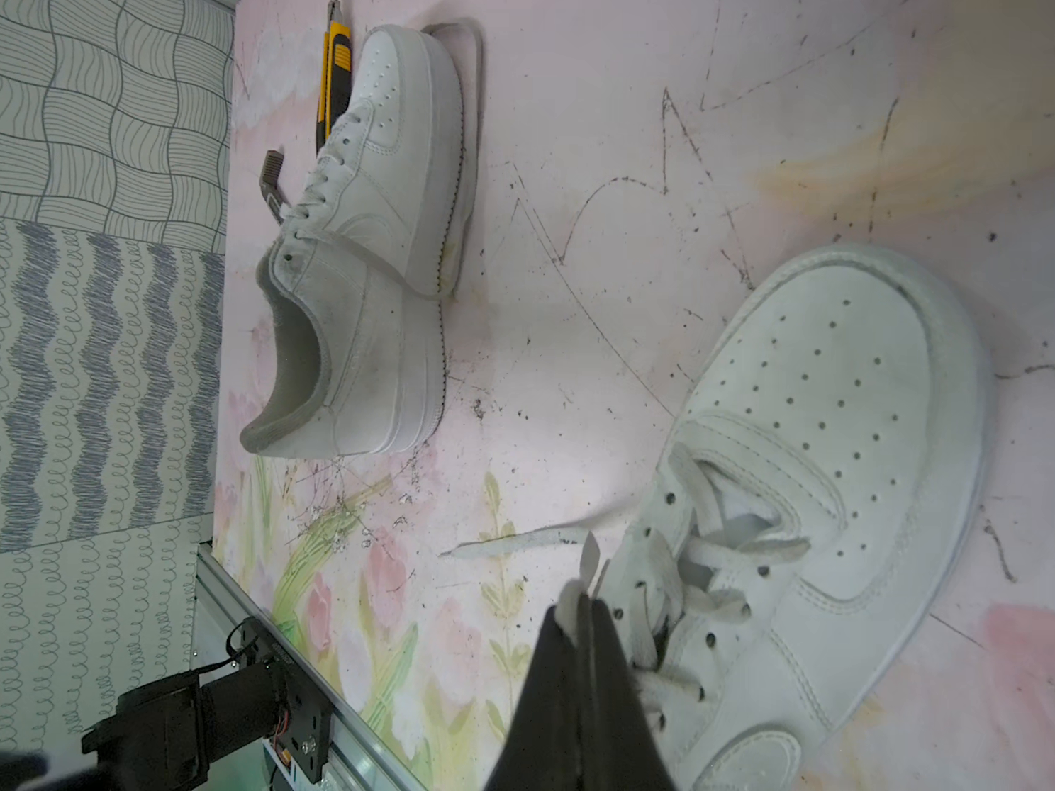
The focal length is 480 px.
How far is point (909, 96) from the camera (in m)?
0.179
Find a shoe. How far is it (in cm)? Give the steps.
Location: (778, 568)
Edge pixels: (664, 453), (932, 598)
Apparent size = sqrt((932 - 664)^2 + (598 - 453)^2) = 305 px
True size ≈ 9.4 cm
Depth = focal length * true size / apparent size = 480 * 9.4 / 305 = 14.8 cm
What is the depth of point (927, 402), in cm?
13.7
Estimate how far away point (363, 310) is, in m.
0.294
